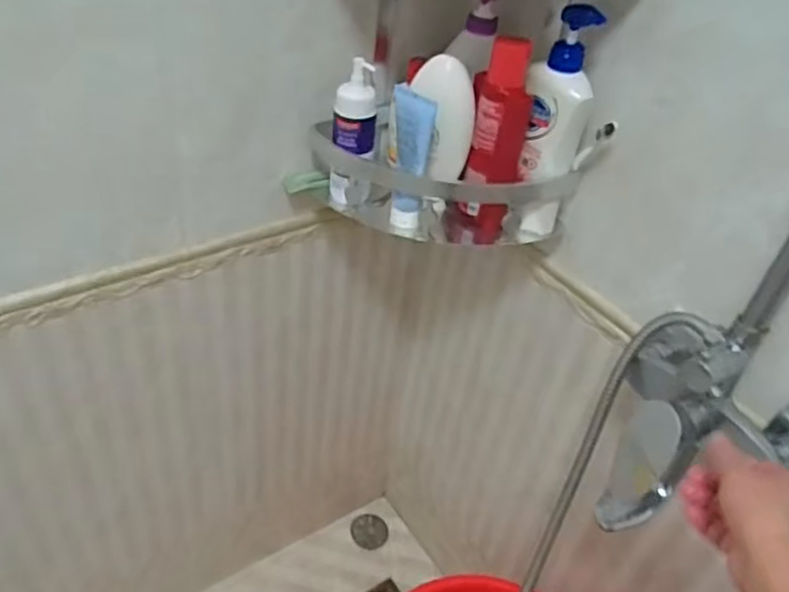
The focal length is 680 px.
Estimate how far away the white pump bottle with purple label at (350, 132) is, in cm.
78.1
